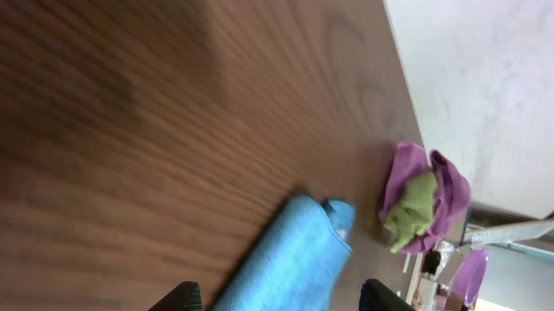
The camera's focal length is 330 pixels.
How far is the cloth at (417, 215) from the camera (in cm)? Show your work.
Physical span ≈ 6.1 cm
Opposite edges: (397, 203), (431, 224)
Span in the image = √((431 − 397)² + (224 − 203)²) = 40 px
Depth = focal length × physical span ÷ span in the image = 330 × 6.1 ÷ 40 = 50.3 cm
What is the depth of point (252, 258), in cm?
23.4
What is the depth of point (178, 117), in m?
0.161
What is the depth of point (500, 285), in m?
2.661
